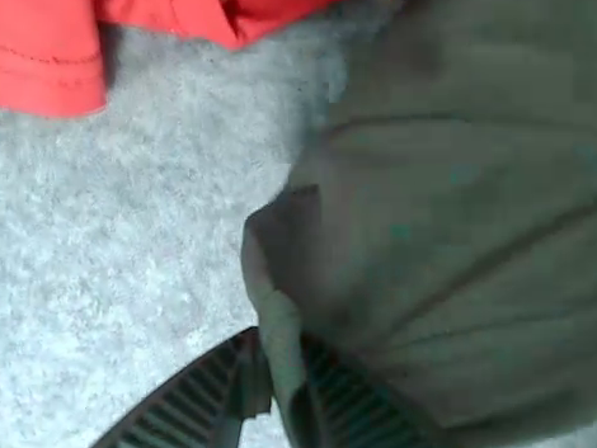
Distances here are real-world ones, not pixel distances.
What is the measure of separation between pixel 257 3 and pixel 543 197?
10.6 centimetres

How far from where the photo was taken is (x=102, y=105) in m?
0.185

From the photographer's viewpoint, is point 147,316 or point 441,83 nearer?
point 441,83

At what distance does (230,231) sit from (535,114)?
0.108m

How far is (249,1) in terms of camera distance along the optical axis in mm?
174

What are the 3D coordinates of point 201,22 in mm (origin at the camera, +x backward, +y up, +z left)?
(-174, 60, 29)

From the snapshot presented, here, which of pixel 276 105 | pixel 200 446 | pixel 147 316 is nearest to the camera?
pixel 200 446

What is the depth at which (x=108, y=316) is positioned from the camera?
0.725 ft

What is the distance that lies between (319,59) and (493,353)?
0.375 feet

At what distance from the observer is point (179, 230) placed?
208 mm

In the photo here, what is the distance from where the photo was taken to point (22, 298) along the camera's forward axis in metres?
0.221

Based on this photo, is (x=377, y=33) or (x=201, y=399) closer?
(x=201, y=399)

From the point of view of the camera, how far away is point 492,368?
19.5 cm

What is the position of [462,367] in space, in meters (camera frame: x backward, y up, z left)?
(-0.195, -0.049, -0.057)

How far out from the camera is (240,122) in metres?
0.195

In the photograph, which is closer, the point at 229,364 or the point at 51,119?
the point at 229,364

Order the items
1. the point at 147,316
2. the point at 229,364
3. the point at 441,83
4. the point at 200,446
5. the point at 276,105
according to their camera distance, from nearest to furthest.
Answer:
the point at 200,446 → the point at 229,364 → the point at 441,83 → the point at 276,105 → the point at 147,316

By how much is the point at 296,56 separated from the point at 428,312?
95 mm

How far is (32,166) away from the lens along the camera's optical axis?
205 mm

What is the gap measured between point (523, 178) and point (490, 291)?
0.125 feet

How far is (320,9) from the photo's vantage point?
18.3 cm

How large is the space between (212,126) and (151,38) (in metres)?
0.033

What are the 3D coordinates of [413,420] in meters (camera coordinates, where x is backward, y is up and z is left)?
(-0.097, -0.034, -0.020)
